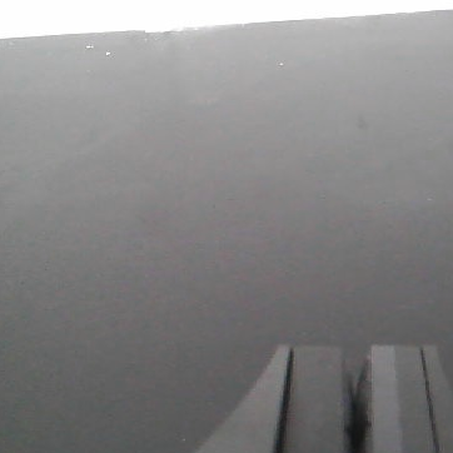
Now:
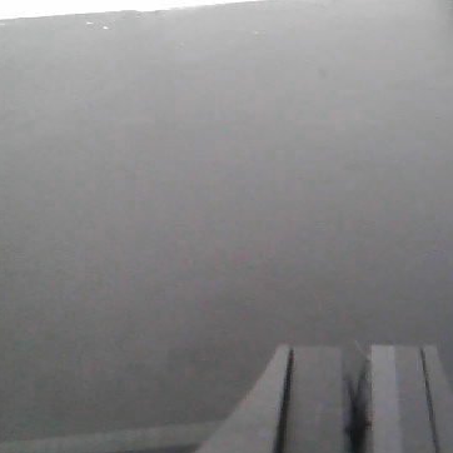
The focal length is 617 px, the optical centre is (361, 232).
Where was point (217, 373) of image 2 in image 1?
out of view
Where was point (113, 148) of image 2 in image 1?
[103, 231]
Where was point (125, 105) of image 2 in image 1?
[123, 165]
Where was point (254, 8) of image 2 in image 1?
[277, 30]
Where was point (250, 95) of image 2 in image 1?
[276, 153]
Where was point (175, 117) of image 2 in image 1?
[184, 184]
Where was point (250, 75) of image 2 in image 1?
[275, 124]
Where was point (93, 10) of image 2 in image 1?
[95, 30]
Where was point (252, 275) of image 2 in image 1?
out of view
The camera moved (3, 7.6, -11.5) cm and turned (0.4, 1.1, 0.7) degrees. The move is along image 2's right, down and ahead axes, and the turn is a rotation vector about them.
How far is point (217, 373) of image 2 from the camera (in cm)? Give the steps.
Match in image 1: out of view, so can't triangulate
Estimated depth ≈ 29.6 cm
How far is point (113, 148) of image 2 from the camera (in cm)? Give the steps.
Match in image 1: (103, 231)
Lens distortion: small
With the camera's turn undone = (103, 231) rotated by (-0.4, -1.1, -0.7) degrees = (89, 239)
Shift in y = 239 − 148 = 91 px
Pixels from centre = 239 − 232 = 7 px
Depth = (focal length × move down − pixels from centre × move ahead) / shift = (617 × 7.6 − 7 × (-11.5)) / 91 = (4689.2 − (-80.5)) / 91 = 4769.7 / 91 = 52.4 cm
